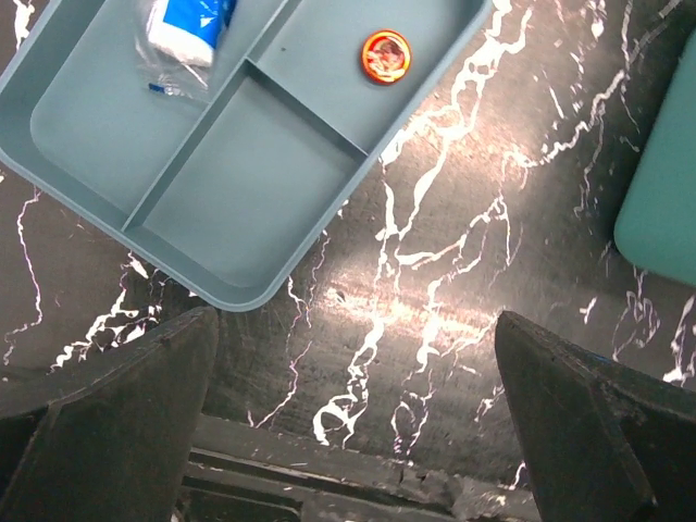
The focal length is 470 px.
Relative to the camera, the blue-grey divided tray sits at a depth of 10 in.
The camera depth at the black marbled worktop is 11 in.
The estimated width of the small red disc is 1 in.
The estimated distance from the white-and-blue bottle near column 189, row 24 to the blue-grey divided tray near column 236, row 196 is 3 in.
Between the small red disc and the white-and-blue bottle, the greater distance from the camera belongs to the small red disc.
